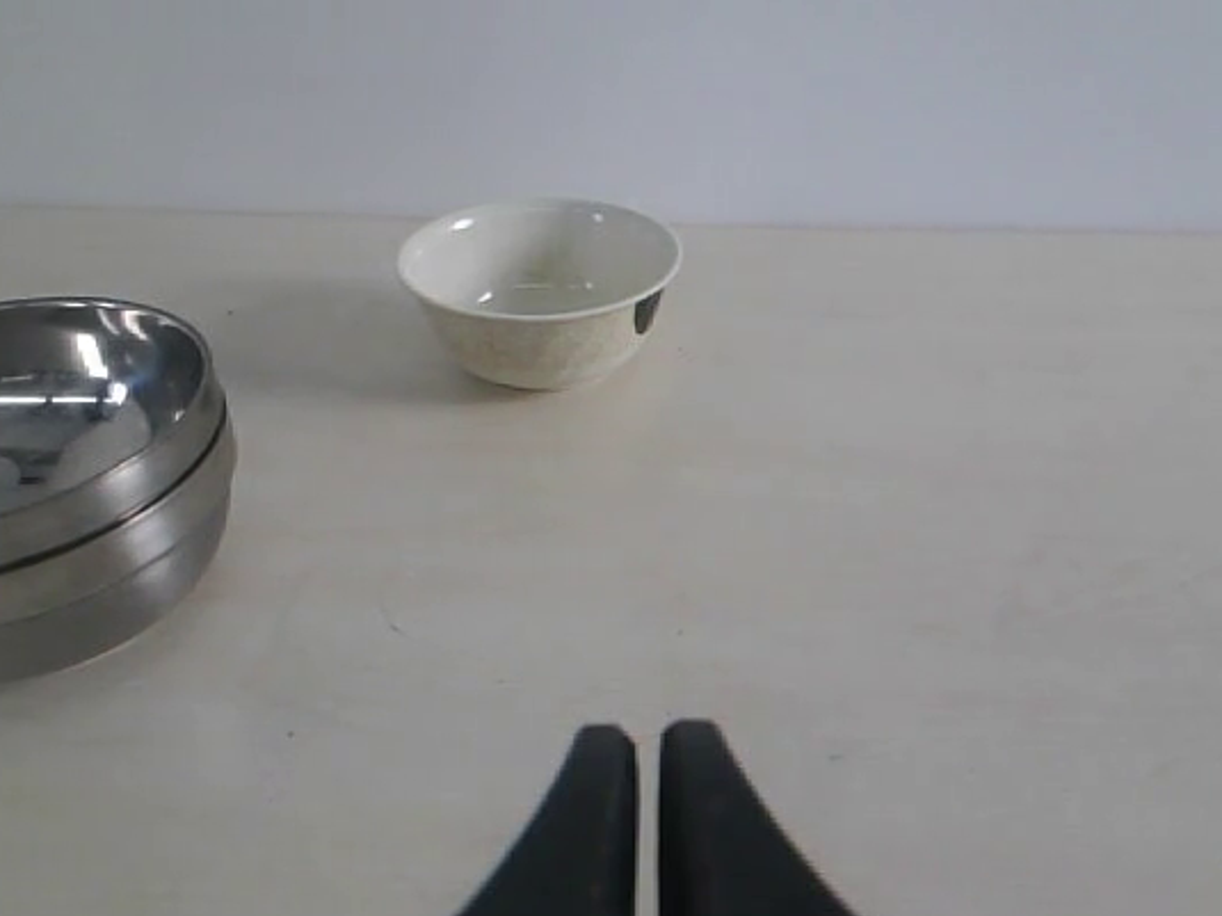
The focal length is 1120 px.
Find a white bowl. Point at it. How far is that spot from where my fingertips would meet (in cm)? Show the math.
Where the fingertips would meet: pixel (651, 799), depth ≈ 12.0 cm
White bowl: pixel (540, 288), depth ≈ 56.0 cm
Ahead = object depth − fingertip depth = 56.0 − 12.0 = 44.0 cm
Right of the fingertips ≈ -5.7 cm
Down from the fingertips ≈ -13.7 cm
Total distance = √(ahead² + right² + down²) = √(44.0² + (-5.7)² + (-13.7)²) = 46.4 cm
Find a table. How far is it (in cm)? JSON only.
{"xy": [1026, 505], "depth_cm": 43.6}
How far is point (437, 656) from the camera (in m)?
0.365
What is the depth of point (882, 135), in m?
0.627
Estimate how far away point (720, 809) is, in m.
0.096
